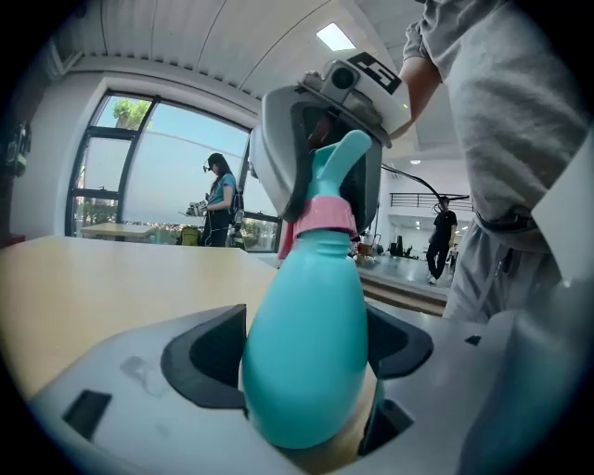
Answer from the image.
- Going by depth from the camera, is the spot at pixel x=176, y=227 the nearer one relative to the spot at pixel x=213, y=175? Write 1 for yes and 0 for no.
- 1
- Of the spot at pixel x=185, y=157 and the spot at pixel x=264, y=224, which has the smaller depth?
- The spot at pixel x=185, y=157
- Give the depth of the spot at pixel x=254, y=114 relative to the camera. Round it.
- 1.6 metres
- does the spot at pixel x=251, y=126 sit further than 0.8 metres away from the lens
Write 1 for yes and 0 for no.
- 1
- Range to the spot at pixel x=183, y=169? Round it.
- 1.4 metres
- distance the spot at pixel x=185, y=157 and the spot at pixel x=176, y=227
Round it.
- 1.0 metres
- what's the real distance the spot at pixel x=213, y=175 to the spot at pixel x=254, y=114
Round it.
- 1.1 metres
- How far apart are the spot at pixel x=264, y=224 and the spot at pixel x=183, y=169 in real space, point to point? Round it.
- 1.5 metres
